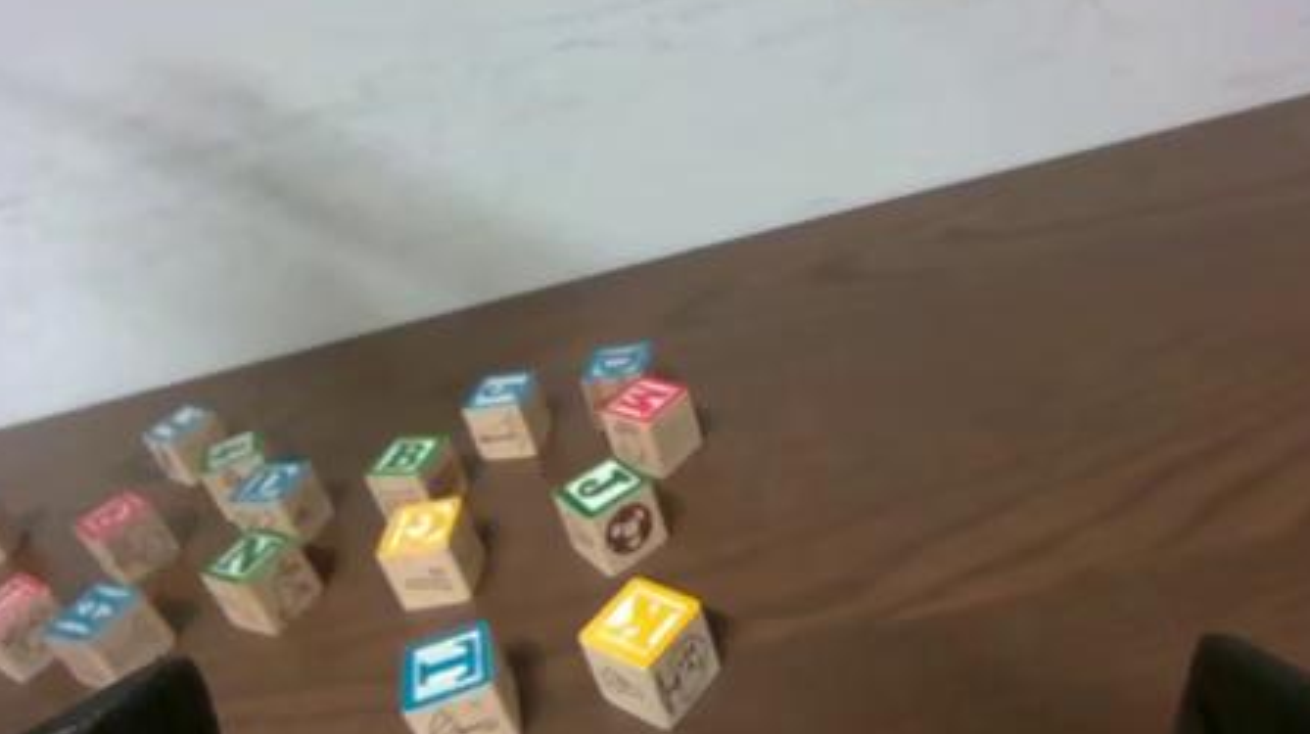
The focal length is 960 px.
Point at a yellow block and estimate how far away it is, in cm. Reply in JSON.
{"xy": [644, 618], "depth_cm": 30.1}
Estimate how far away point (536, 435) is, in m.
0.46
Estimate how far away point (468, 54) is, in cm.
55.6
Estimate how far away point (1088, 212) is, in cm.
53.5
